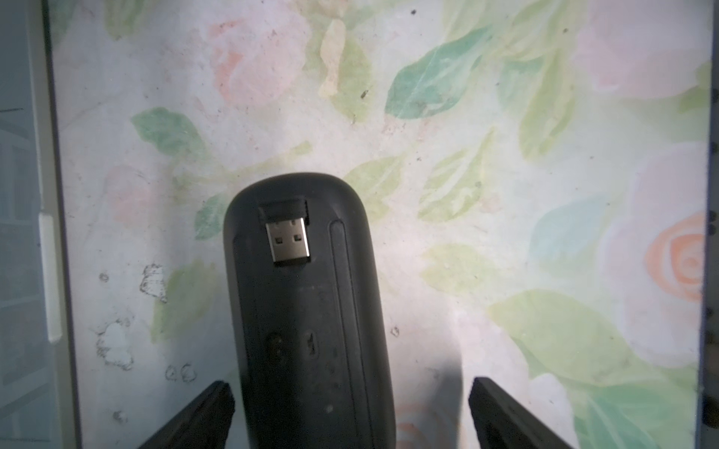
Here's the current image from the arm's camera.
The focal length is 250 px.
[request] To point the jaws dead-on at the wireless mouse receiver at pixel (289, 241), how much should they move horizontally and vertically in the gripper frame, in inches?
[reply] Left: 0.8 in, then up: 2.0 in.
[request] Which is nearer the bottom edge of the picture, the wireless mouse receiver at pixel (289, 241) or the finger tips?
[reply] The finger tips.
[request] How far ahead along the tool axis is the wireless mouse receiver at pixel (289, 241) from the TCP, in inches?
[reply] 0.4 in.
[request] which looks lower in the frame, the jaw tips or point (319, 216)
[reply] The jaw tips.
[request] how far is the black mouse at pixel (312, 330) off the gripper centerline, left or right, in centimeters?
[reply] Left: 1.3 cm.
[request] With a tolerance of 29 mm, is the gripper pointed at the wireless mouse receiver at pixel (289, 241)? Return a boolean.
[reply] False
